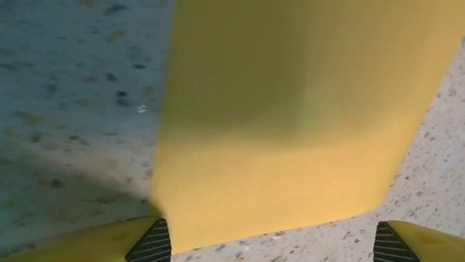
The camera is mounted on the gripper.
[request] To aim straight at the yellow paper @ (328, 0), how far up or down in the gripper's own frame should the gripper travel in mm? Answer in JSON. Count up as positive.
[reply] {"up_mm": 57}
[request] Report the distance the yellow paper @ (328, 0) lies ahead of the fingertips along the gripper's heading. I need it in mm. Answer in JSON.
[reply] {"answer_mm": 19}
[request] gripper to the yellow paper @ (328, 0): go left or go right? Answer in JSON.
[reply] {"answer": "right"}
